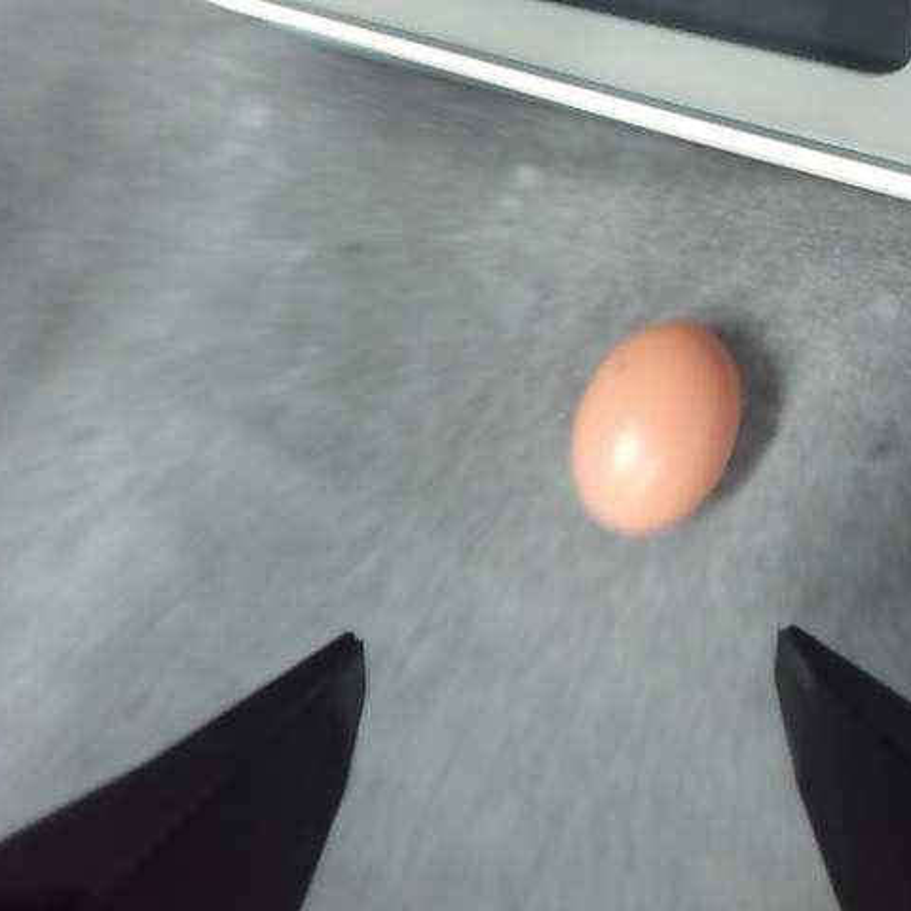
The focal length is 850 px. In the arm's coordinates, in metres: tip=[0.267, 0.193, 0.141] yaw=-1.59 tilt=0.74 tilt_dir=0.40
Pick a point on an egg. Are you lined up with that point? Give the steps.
Egg: at (657, 418)
Where the gripper would land if lowered straight down: (726, 686)
Offset right in the picture ≈ -0.008 m
Offset up in the picture ≈ 0.065 m
Picture right, in the arm's axes = (cos(yaw), sin(yaw)) = (cos(-1.59), sin(-1.59)) = (-0.019, -1.000)
Picture up, in the arm's axes = (-sin(yaw), cos(yaw)) = (1.000, -0.019)
Move = offset right × picture right + offset up × picture up = -0.008 × (-0.019, -1.000) + 0.065 × (1.000, -0.019) = (0.065, 0.007) m
Target = tip + move = (0.267, 0.193) + (0.065, 0.007) = (0.332, 0.200) m
Length of the move = √(0.065² + 0.007²) = 0.065 m
Lined up (within 0.02 m)? 0.065 ≥ 0.02, so no
